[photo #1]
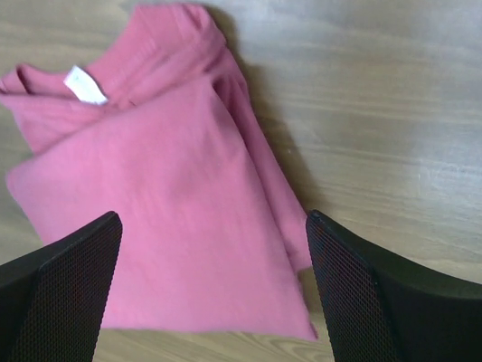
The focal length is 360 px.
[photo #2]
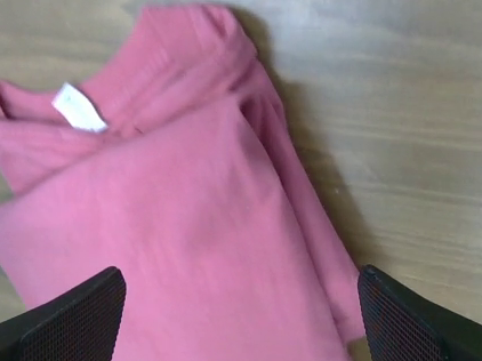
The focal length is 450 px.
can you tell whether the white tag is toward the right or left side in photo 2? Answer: left
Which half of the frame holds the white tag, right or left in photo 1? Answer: left
